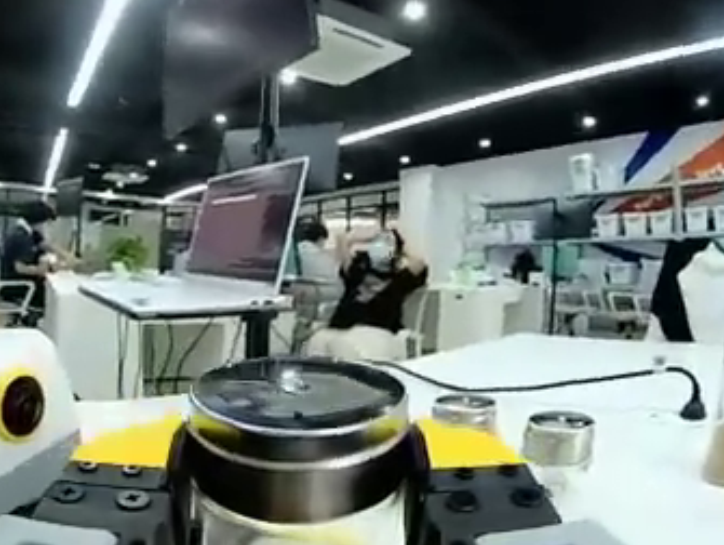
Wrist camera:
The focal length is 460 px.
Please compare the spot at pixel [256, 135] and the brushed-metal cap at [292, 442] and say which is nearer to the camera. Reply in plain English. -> In the depth comparison of the spot at pixel [256, 135] and the brushed-metal cap at [292, 442], the closer one is the brushed-metal cap at [292, 442].
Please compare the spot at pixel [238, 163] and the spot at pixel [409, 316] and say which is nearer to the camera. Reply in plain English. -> In the depth comparison of the spot at pixel [238, 163] and the spot at pixel [409, 316], the closer one is the spot at pixel [238, 163].
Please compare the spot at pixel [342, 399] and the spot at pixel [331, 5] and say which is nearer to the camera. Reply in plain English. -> In the depth comparison of the spot at pixel [342, 399] and the spot at pixel [331, 5], the closer one is the spot at pixel [342, 399].
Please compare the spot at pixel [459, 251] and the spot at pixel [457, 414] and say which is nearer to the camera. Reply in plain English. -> In the depth comparison of the spot at pixel [459, 251] and the spot at pixel [457, 414], the closer one is the spot at pixel [457, 414].
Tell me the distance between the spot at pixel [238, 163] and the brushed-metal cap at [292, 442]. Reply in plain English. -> Taking depth into account, the spot at pixel [238, 163] and the brushed-metal cap at [292, 442] are 205 cm apart.
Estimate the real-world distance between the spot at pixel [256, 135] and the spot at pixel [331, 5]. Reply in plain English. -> Measured point to point, the spot at pixel [256, 135] and the spot at pixel [331, 5] are 138 cm apart.
